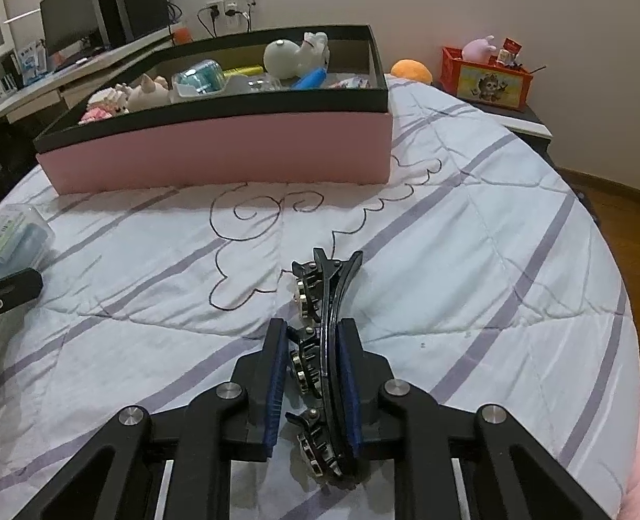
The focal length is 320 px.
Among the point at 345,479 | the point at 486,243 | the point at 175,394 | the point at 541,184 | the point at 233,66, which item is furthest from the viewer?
the point at 233,66

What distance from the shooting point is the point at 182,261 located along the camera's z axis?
15.3 cm

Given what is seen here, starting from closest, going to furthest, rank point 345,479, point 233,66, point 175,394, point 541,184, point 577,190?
point 345,479, point 175,394, point 541,184, point 233,66, point 577,190

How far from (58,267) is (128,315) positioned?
0.260 ft

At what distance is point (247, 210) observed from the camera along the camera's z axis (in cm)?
17.3

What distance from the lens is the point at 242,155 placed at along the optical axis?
179 millimetres

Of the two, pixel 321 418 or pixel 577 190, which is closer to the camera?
pixel 321 418

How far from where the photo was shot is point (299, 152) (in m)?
0.17

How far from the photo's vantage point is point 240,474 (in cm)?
8.9

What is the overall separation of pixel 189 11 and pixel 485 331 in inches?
61.05

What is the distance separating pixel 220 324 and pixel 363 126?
120 mm

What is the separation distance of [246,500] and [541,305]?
14.1 centimetres

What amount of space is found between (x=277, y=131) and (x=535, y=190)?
164 millimetres

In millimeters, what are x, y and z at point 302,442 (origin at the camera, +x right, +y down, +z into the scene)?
(-5, 58, 90)

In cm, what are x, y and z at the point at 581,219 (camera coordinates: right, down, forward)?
(16.6, -2.4, 15.3)

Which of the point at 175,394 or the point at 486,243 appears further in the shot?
the point at 486,243

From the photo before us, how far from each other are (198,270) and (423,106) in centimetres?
22.9

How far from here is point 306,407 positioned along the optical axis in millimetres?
102

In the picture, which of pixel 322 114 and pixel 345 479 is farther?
pixel 322 114

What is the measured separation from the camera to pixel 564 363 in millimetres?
100

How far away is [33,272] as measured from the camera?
0.13 m

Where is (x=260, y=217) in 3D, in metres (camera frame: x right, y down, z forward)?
(-0.032, -0.023, 0.169)

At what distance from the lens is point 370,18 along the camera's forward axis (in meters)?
0.98
